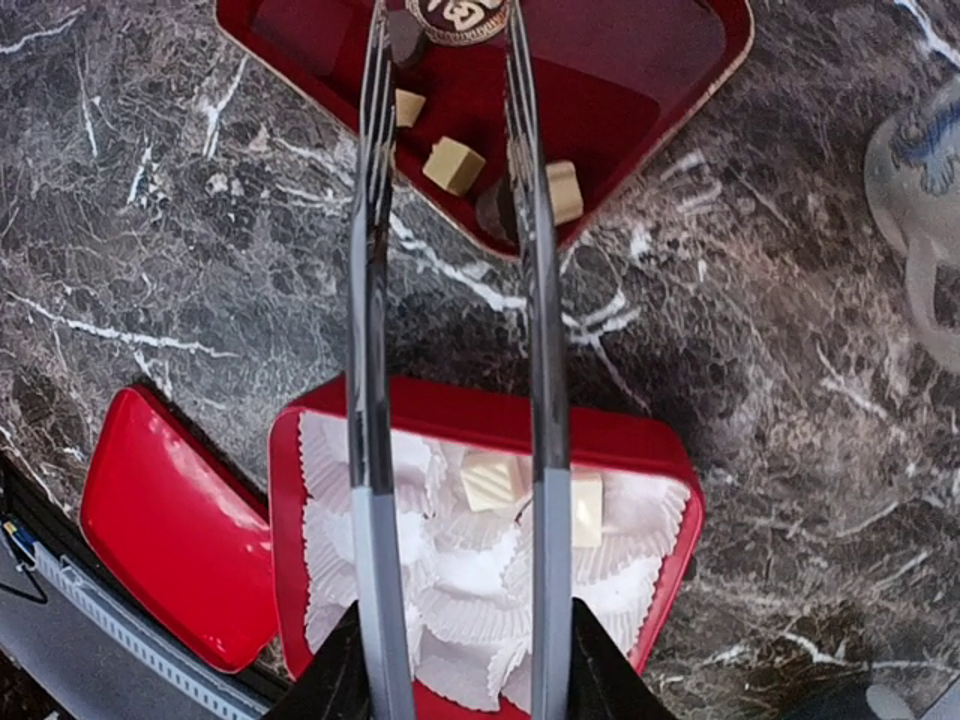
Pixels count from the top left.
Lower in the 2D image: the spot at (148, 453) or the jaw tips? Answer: The jaw tips
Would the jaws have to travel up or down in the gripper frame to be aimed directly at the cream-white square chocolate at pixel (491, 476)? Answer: Down
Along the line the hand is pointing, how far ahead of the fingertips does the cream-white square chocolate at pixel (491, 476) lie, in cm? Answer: 12.6 cm
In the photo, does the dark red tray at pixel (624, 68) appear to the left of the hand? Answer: Nope
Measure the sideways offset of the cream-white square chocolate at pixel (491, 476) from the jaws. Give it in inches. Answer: Right 0.4 in
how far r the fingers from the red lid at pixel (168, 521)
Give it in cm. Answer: 31.6 cm
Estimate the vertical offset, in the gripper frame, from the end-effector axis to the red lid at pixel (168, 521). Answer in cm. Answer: Down 15.3 cm
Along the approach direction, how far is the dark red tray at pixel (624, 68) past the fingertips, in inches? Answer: 6.7 in
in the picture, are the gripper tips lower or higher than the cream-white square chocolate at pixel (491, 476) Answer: Lower
